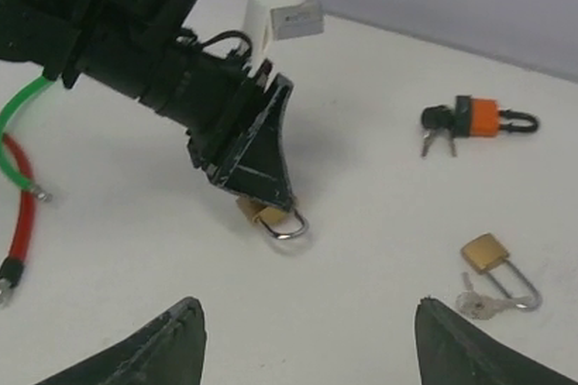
[request] How close are the fingertips to the small brass padlock at x=485, y=253, distance-wise in millimeters?
[reply] 325
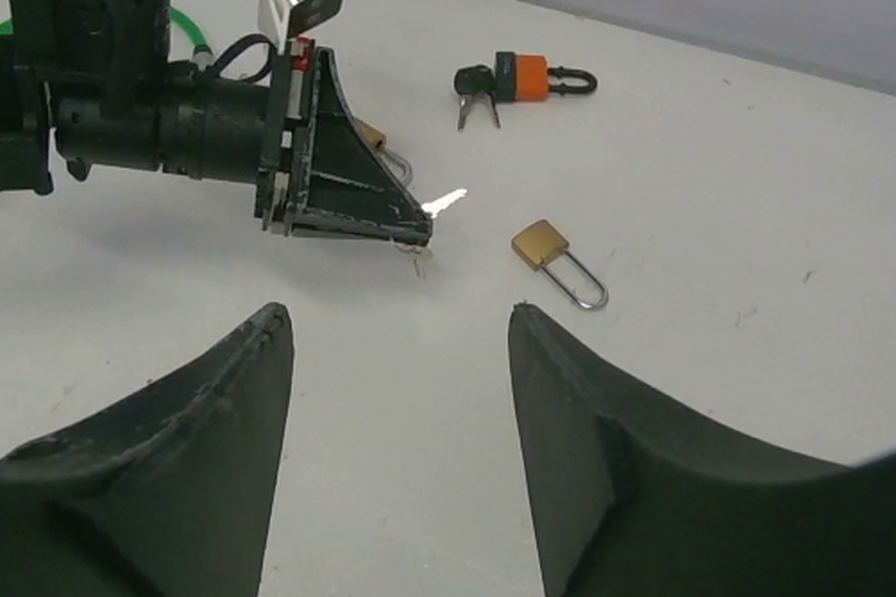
[request] How close are the fingertips to the small brass padlock at x=539, y=243, distance-wise in millimeters?
[reply] 329
